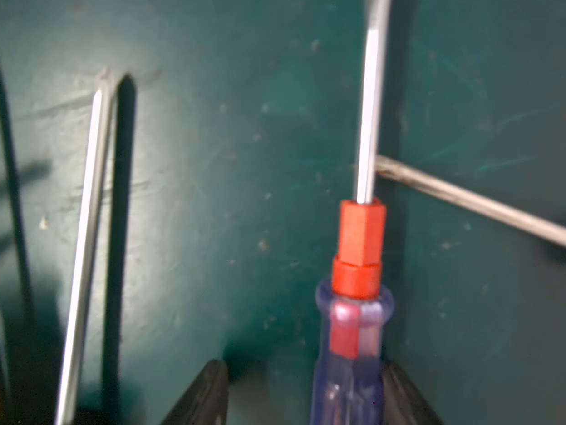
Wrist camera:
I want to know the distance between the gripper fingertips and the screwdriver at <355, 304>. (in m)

Around 0.033 m

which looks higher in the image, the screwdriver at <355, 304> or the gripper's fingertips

The screwdriver at <355, 304>

